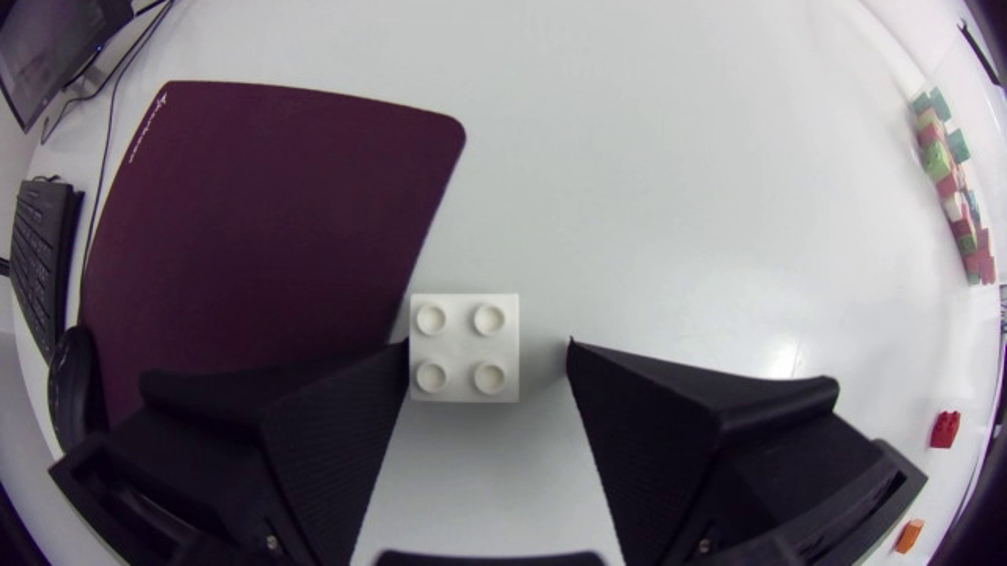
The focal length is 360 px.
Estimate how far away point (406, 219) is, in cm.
12.7
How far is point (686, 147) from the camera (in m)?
0.131
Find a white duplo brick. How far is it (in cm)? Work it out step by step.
Location: (464, 346)
Edge pixels: (409, 348), (520, 348)
Size in the image = 520 - 409 = 111 px
Physical size ≈ 3.2 cm
Depth = focal length × physical size / size in the image = 360 × 3.2 / 111 = 10.4 cm
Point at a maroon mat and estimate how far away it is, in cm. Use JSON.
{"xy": [236, 236], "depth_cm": 12.7}
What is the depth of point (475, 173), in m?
0.131
